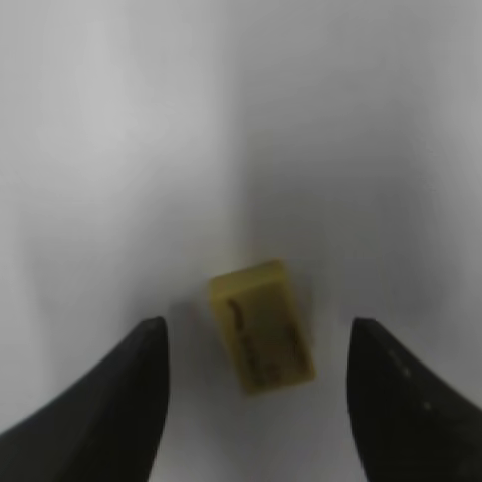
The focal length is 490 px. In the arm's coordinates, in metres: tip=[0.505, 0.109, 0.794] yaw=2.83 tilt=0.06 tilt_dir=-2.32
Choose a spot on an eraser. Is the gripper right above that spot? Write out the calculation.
Eraser: at (261, 327)
Going straight down, the gripper lands at: (256, 346)
Error right in the image ≈ 0.001 m
Error up in the image ≈ 0.006 m
Image right, in the arm's axes = (cos(yaw), sin(yaw)) = (cos(2.83), sin(2.83)) = (-0.952, 0.307)
Image up, in the arm's axes = (-sin(yaw), cos(yaw)) = (-0.307, -0.952)
Move = error right × image right + error up × image up = 0.001 × (-0.952, 0.307) + 0.006 × (-0.307, -0.952) = (-0.003, -0.005) m
Target = tip + move = (0.505, 0.109) + (-0.003, -0.005) = (0.502, 0.104) m
Length of the move = √((-0.003)² + (-0.005)²) = 0.006 m
Lined up (within 0.02 m)? 0.006 < 0.02, so yes
